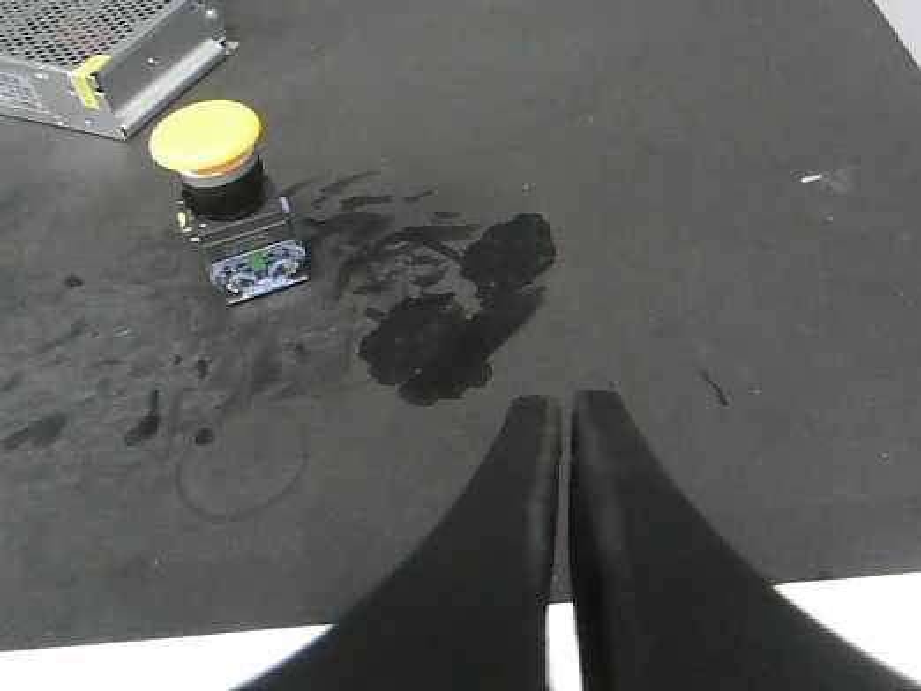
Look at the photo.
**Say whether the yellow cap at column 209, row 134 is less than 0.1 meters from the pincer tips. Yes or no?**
No

